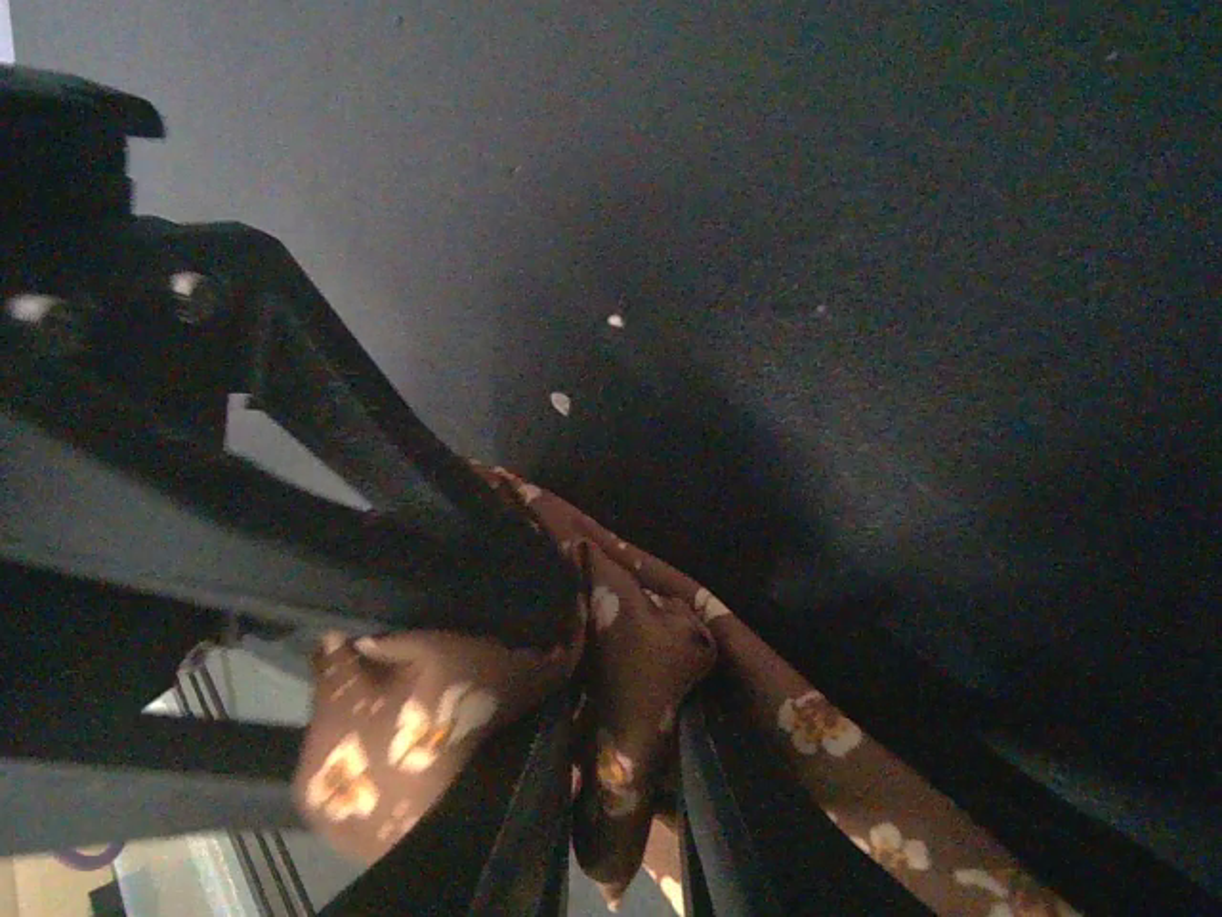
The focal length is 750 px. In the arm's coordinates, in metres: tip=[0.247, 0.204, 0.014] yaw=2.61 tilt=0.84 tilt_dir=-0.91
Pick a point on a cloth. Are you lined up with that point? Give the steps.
Cloth: at (409, 705)
Where the gripper would land if it went straight down: (625, 721)
Offset right in the image ≈ -0.004 m
Offset up in the image ≈ 0.011 m
Image right, in the arm's axes = (cos(yaw), sin(yaw)) = (cos(2.61), sin(2.61)) = (-0.862, 0.507)
Image up, in the arm's axes = (-sin(yaw), cos(yaw)) = (-0.507, -0.862)
Move = offset right × image right + offset up × image up = -0.004 × (-0.862, 0.507) + 0.011 × (-0.507, -0.862) = (-0.002, -0.012) m
Target = tip + move = (0.247, 0.204) + (-0.002, -0.012) = (0.245, 0.192) m
Distance to move = √((-0.002)² + (-0.012)²) = 0.012 m
Lined up (within 0.02 m)? 0.012 < 0.02, so yes
